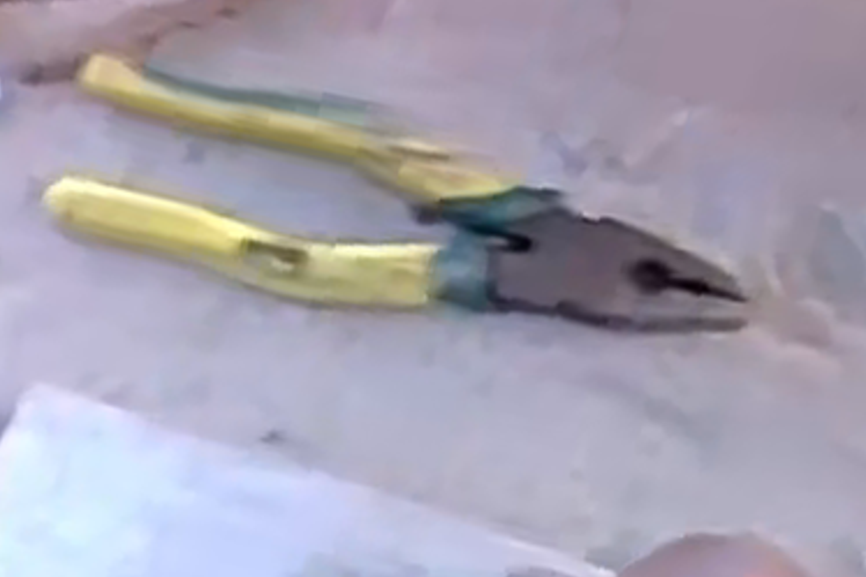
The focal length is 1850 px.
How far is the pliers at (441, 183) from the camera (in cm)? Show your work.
Opposite edges: (56, 179), (746, 301)
True size parallel to the image plane ≈ 19.8 cm
Size in the image = √((746 − 56)² + (301 − 179)²) = 701 px
Distance from the camera = focal length × true size / size in the image = 1850 × 19.8 / 701 = 52.3 cm
